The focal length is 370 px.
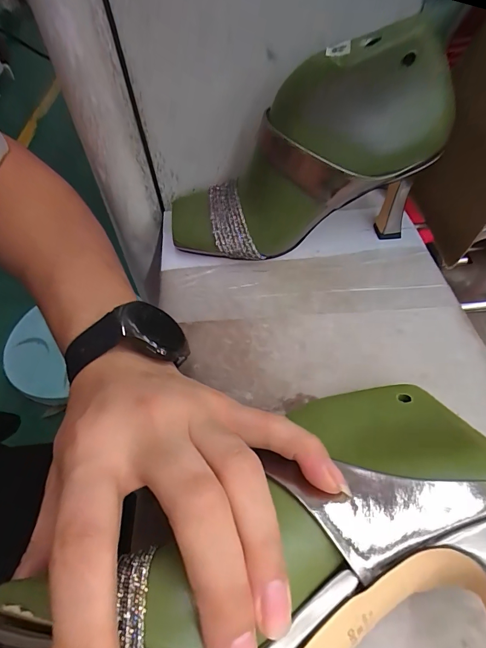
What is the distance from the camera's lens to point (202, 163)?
1.232 ft

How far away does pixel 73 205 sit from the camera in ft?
0.99

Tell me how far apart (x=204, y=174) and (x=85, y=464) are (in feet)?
1.08

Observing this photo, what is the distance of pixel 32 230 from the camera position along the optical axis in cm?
28.1

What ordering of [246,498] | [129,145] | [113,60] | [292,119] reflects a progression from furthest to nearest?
[129,145] > [113,60] > [292,119] > [246,498]

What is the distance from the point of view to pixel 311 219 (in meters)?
0.30

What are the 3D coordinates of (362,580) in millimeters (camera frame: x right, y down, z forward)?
(48, 103, 148)

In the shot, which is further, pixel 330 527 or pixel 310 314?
pixel 310 314

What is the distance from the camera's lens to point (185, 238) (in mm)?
337

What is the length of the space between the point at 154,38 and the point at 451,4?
230 millimetres

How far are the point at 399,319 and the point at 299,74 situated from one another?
0.625 ft

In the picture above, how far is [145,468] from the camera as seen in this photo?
0.14 m

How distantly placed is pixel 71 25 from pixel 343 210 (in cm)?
27.1

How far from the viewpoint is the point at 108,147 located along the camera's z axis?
320 mm

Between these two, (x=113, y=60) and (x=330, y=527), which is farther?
(x=113, y=60)

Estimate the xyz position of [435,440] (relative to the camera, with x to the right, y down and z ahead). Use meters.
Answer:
(0.098, 0.059, 0.188)

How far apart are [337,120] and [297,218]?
0.07 meters

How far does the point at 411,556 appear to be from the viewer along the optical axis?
14.9cm

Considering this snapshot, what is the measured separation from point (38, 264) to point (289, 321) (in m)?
0.19

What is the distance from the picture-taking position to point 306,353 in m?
0.28

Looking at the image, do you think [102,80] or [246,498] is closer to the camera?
[246,498]

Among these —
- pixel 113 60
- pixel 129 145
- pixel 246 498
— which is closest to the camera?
pixel 246 498

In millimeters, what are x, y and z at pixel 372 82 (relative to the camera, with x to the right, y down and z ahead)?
(84, -156, 238)
